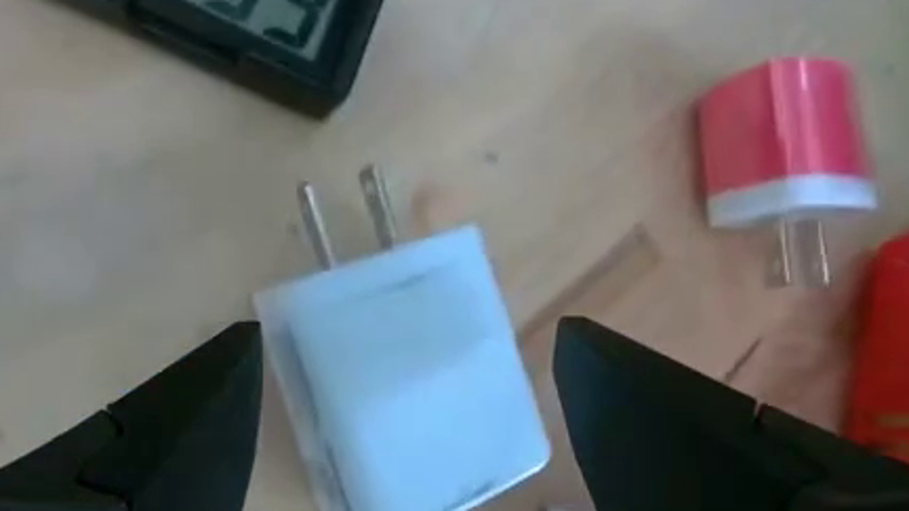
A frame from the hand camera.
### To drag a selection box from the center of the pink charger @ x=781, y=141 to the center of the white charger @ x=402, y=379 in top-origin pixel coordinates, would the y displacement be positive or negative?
Positive.

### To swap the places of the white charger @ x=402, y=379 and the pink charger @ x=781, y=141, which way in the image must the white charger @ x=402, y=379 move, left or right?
Right.

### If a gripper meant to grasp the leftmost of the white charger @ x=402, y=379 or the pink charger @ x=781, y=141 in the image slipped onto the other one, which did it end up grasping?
The pink charger.

